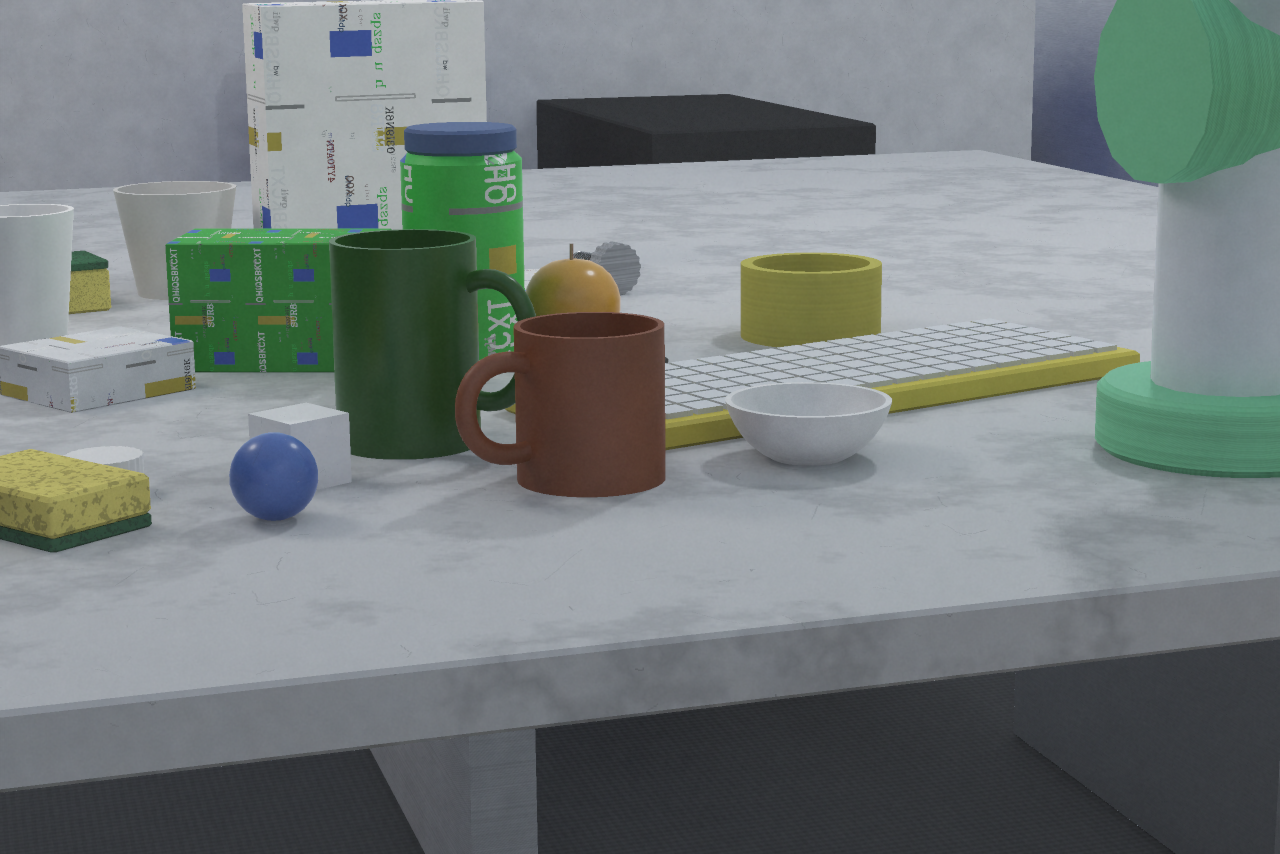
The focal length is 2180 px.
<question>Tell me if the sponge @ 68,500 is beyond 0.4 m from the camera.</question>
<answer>yes</answer>
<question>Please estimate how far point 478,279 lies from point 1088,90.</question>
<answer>1.993 m</answer>
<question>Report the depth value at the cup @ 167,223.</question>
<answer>1.559 m</answer>
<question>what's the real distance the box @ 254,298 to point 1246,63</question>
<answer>0.601 m</answer>
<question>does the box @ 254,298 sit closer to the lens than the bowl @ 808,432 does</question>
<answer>no</answer>
